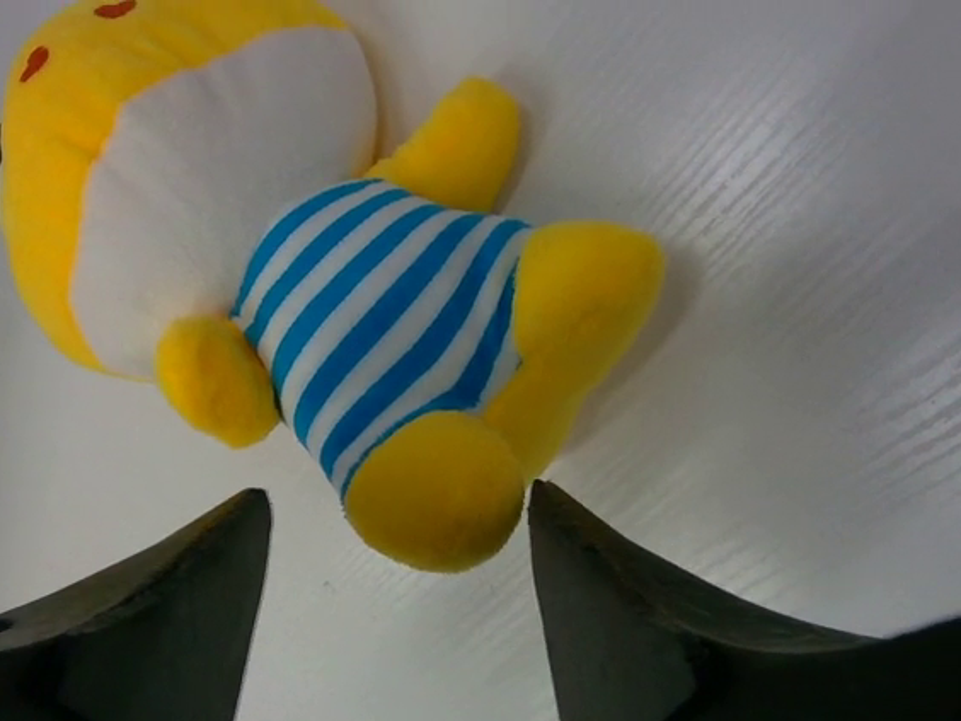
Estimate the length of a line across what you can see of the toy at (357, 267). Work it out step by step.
True size ≈ 16.6 cm
Edge pixels: (20, 57), (578, 405)
Size in the image = √((578 − 20)² + (405 − 57)²) = 658 px
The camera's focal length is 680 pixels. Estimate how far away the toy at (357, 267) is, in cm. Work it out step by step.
Distance = focal length × true size ÷ size in the image = 680 × 16.6 ÷ 658 = 17.2 cm
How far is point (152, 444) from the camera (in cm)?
29.2
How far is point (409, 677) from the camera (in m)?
0.255
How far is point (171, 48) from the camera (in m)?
0.163
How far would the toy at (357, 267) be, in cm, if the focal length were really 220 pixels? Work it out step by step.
Distance = focal length × true size ÷ size in the image = 220 × 16.6 ÷ 658 = 5.6 cm
